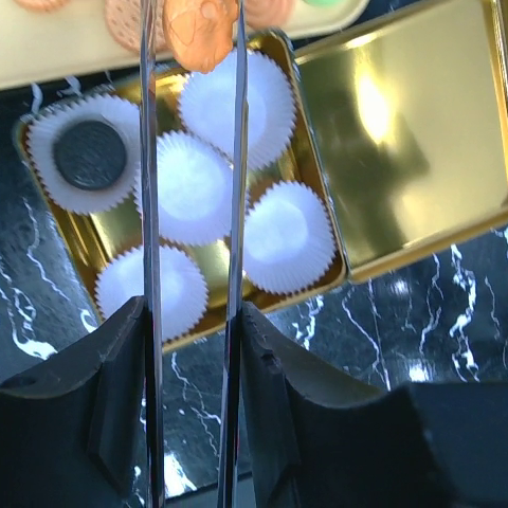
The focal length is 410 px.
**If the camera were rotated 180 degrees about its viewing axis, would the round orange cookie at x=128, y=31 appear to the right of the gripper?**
yes

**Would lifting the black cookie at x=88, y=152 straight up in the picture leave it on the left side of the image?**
yes

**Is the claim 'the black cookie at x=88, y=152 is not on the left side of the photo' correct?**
no

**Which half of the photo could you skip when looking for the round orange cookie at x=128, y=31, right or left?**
right

